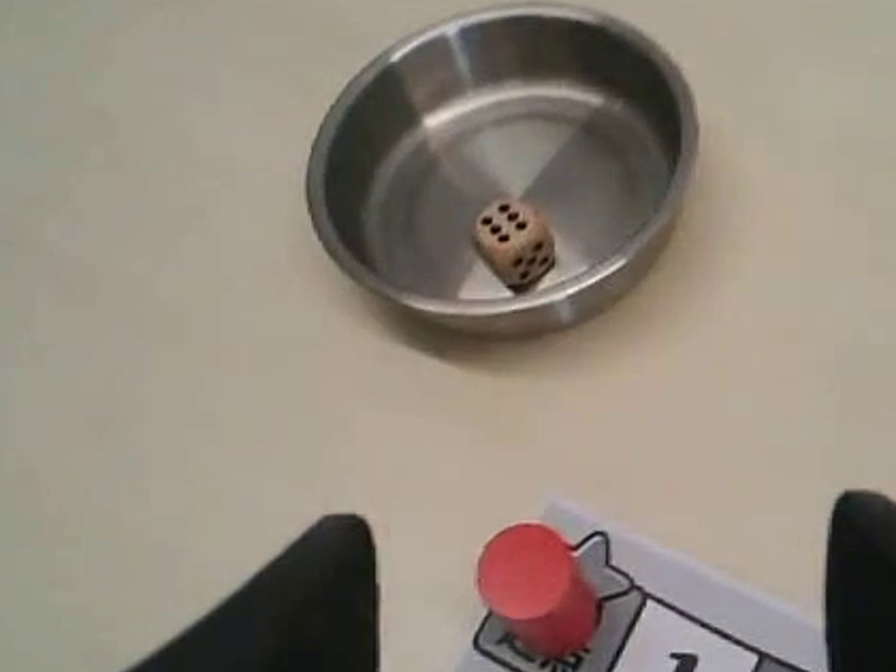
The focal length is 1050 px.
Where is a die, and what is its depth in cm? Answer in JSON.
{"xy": [510, 233], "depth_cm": 46.0}
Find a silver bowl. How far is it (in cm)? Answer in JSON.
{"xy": [545, 105], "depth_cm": 53.6}
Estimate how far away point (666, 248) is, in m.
0.482
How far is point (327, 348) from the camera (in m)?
0.486
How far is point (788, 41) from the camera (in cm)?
53.5
